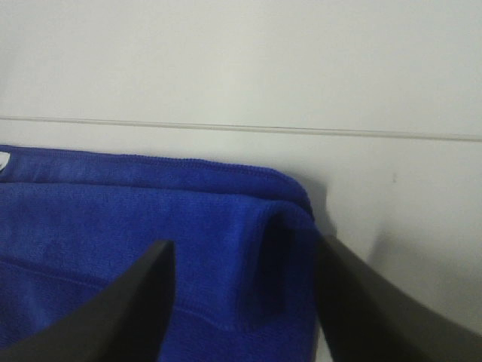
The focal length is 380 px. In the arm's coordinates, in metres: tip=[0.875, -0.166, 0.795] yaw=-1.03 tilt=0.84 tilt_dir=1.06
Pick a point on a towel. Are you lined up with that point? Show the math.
Towel: at (83, 213)
Where the gripper would land, going straight down: (288, 273)
Offset right in the picture ≈ -0.112 m
Offset up in the picture ≈ 0.035 m
Picture right, in the arm's axes = (cos(yaw), sin(yaw)) = (cos(-1.03), sin(-1.03)) = (0.515, -0.857)
Picture up, in the arm's axes = (-sin(yaw), cos(yaw)) = (0.857, 0.515)
Move = offset right * picture right + offset up * picture up = -0.112 * (0.515, -0.857) + 0.035 * (0.857, 0.515) = (-0.028, 0.114) m
Target = tip + move = (0.875, -0.166) + (-0.028, 0.114) = (0.847, -0.052) m
Distance to move = sqrt((-0.028)^2 + 0.114^2) = 0.117 m
Lined up (within 0.02 m)? 0.117 >= 0.02, so no
